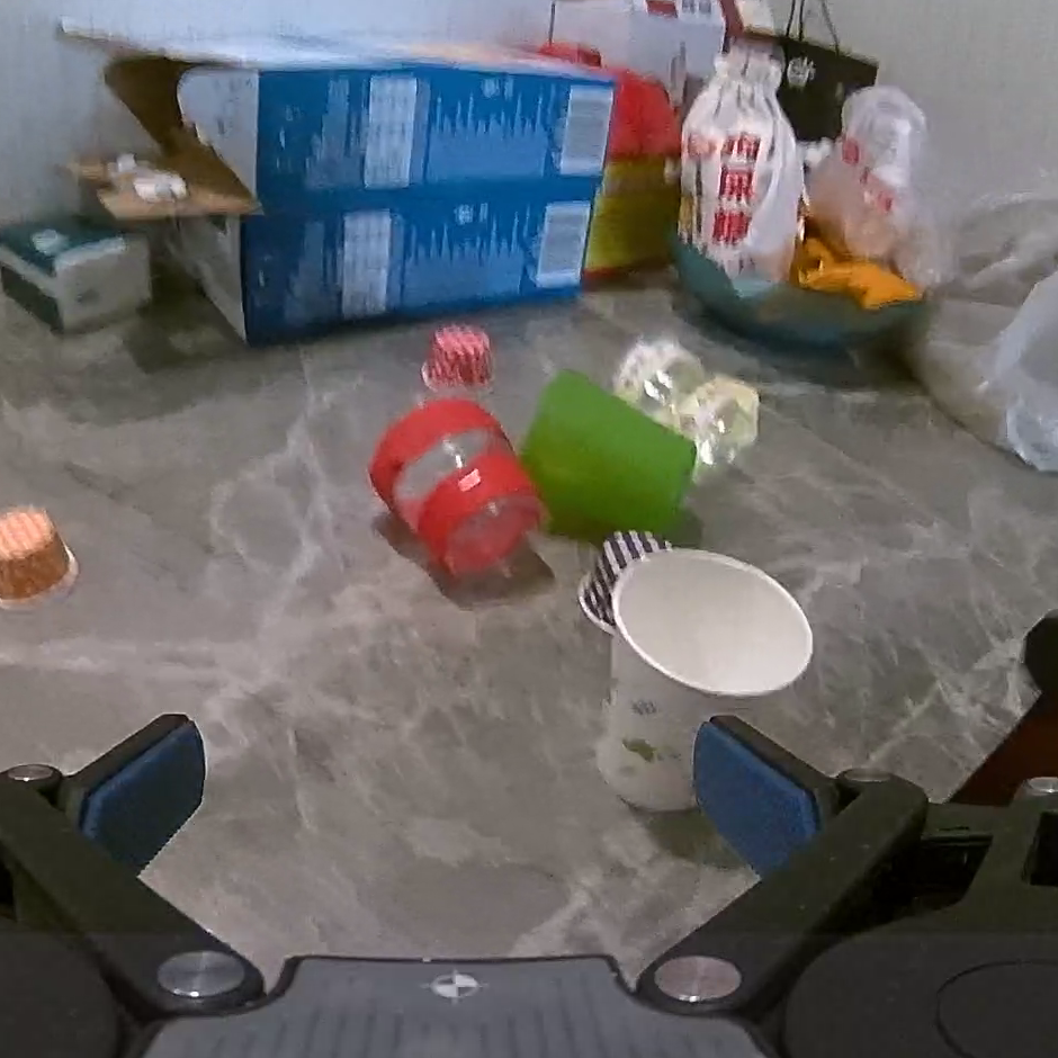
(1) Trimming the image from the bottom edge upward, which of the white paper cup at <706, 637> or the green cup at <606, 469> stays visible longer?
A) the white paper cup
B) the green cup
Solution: B) the green cup
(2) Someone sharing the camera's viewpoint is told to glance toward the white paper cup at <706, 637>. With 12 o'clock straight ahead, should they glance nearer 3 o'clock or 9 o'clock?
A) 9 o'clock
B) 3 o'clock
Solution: B) 3 o'clock
